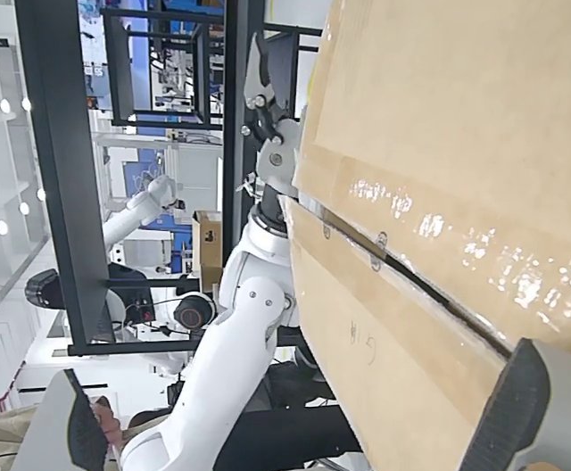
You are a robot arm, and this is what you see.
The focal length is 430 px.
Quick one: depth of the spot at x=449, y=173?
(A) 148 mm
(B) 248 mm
(A)
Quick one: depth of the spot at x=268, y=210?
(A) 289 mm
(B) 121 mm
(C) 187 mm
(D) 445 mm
(D)
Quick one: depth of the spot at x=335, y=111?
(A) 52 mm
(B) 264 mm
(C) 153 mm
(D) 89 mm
(B)
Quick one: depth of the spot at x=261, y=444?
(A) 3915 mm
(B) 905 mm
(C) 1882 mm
(B)
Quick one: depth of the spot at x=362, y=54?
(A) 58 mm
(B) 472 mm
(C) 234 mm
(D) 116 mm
(C)
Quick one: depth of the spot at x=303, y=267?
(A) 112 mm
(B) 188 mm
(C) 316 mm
(C)
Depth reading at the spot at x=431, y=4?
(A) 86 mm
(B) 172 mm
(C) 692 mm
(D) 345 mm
(B)
